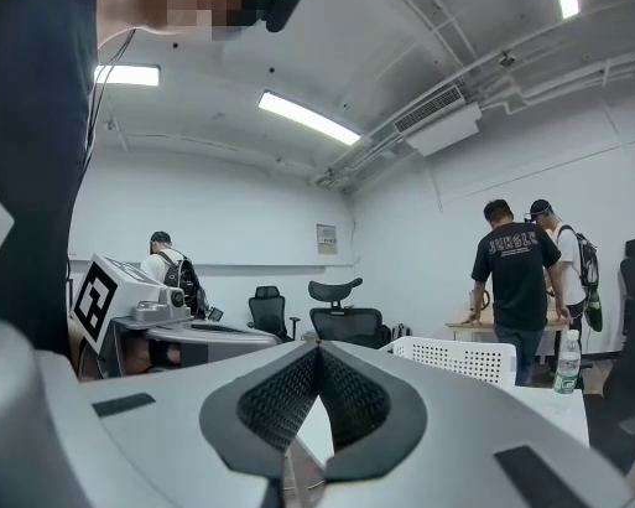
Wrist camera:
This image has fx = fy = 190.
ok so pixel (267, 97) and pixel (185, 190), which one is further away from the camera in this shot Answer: pixel (185, 190)
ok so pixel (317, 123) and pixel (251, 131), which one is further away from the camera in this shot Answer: pixel (251, 131)
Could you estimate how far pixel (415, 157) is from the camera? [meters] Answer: The camera is 2.73 m from pixel (415, 157).
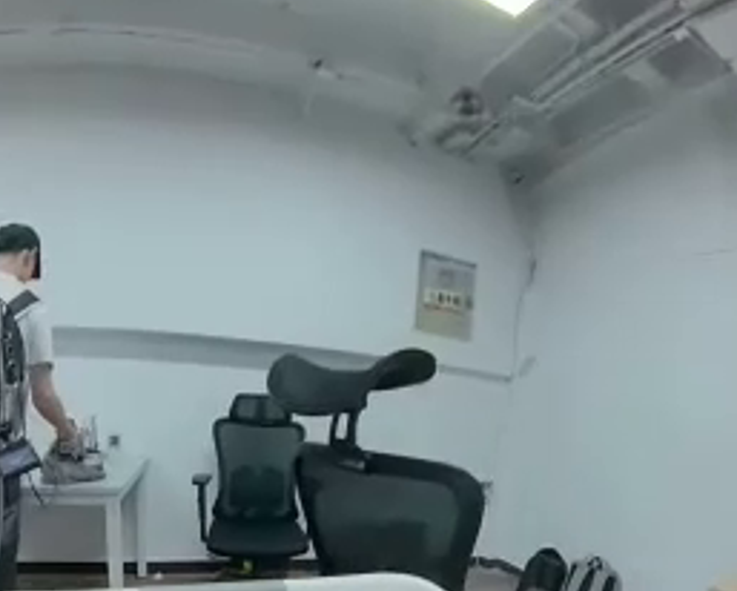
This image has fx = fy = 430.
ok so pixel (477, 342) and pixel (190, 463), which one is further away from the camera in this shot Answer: pixel (477, 342)
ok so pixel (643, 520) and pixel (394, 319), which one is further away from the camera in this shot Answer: pixel (394, 319)
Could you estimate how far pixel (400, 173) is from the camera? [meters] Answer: The camera is 3.24 m from pixel (400, 173).
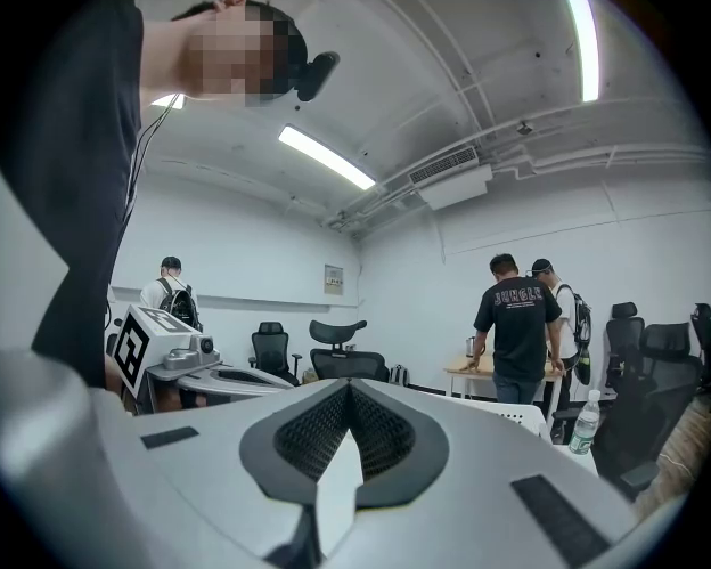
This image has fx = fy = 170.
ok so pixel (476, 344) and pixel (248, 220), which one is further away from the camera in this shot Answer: pixel (248, 220)
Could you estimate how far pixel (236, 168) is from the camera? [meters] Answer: The camera is 1.84 m from pixel (236, 168).
